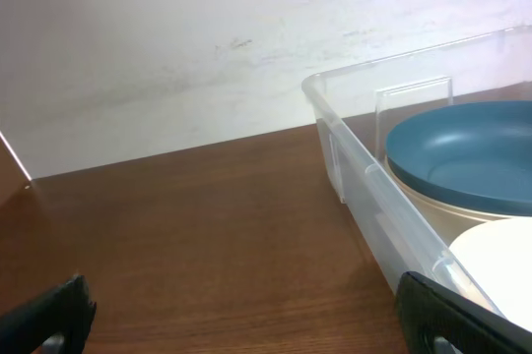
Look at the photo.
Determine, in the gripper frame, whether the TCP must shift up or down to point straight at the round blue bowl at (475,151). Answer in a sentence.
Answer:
In the tool frame, the vertical direction toward the round blue bowl at (475,151) is down.
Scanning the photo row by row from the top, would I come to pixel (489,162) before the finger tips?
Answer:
Yes.
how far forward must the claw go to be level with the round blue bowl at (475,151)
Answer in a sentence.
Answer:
The approach depth from the fingertips to the round blue bowl at (475,151) is about 10.5 in.
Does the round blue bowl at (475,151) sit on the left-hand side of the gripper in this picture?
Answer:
No
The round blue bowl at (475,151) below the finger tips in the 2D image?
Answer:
No.
